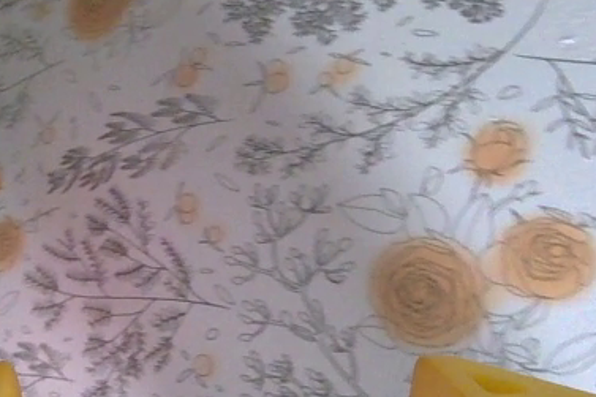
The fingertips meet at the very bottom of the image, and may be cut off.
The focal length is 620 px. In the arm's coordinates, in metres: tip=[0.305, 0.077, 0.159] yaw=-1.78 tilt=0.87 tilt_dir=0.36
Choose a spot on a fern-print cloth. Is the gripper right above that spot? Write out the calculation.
Fern-print cloth: pixel (275, 105)
Where the gripper would land: (438, 348)
Gap right in the image ≈ -0.056 m
Gap up in the image ≈ 0.100 m
Image right, in the arm's axes = (cos(yaw), sin(yaw)) = (cos(-1.78), sin(-1.78)) = (-0.208, -0.978)
Image up, in the arm's axes = (-sin(yaw), cos(yaw)) = (0.978, -0.208)
Move = gap right × image right + gap up × image up = -0.056 × (-0.208, -0.978) + 0.100 × (0.978, -0.208) = (0.109, 0.034) m
Target = tip + move = (0.305, 0.077) + (0.109, 0.034) = (0.414, 0.111) m
Distance to move = √(0.109² + 0.034²) = 0.114 m
Lined up (within 0.02 m)? 0.114 ≥ 0.02, so no
